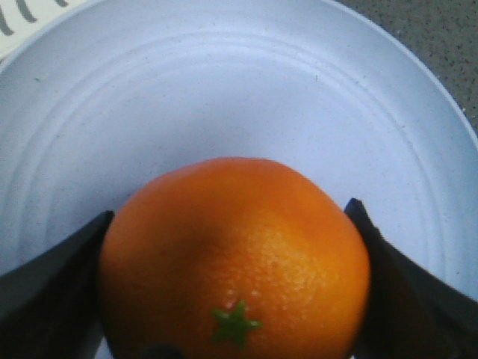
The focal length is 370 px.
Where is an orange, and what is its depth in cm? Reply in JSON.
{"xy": [228, 242], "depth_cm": 7.8}
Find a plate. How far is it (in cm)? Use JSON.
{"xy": [130, 91], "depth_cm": 17.4}
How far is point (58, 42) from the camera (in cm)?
15.0
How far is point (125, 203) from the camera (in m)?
0.100
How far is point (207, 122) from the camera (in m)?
0.179
